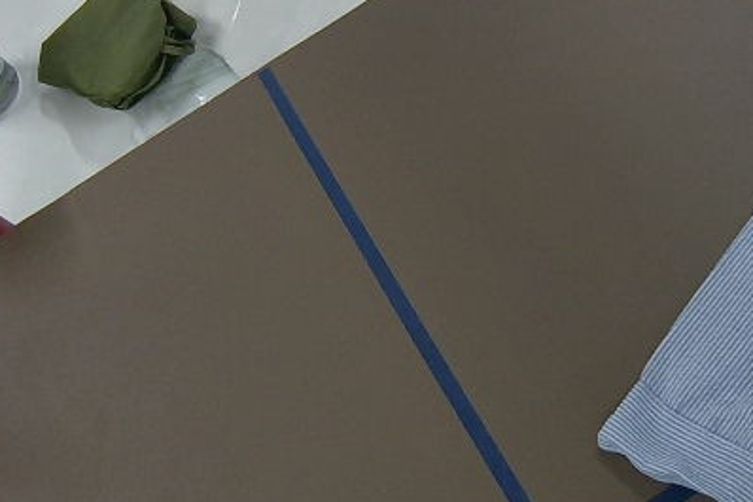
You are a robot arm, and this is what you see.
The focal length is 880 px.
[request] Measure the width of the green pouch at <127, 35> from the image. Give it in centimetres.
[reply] about 10.7 cm
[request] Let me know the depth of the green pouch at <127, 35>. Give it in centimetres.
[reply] about 74.5 cm
